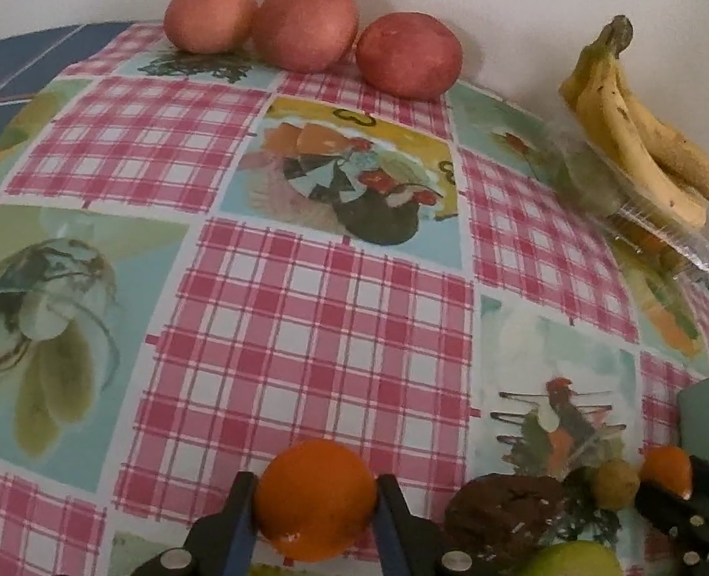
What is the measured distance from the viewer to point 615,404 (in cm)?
17.7

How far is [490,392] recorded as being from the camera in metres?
0.16

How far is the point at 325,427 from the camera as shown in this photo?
133 mm

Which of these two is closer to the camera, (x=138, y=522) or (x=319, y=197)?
(x=138, y=522)

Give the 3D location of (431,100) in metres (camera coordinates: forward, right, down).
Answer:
(0.298, 0.063, -0.153)

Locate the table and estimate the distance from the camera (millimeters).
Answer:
(304, 323), 152 millimeters

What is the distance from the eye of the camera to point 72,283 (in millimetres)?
135

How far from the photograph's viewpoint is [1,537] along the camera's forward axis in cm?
7.6

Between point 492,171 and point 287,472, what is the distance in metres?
0.23

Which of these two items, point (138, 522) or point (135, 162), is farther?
point (135, 162)

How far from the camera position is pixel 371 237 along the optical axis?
0.601ft

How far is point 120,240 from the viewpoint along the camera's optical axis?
5.96 inches

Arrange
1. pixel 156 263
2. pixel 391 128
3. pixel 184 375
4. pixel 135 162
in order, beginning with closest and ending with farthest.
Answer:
pixel 184 375
pixel 156 263
pixel 135 162
pixel 391 128

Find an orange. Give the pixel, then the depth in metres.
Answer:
[316,500], 0.086 metres

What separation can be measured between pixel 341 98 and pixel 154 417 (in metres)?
0.23

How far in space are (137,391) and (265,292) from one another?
61 mm

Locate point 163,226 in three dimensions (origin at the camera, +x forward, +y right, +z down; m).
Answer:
(0.160, -0.081, -0.030)

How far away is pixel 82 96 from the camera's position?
0.671ft

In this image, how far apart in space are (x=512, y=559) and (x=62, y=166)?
0.870 ft
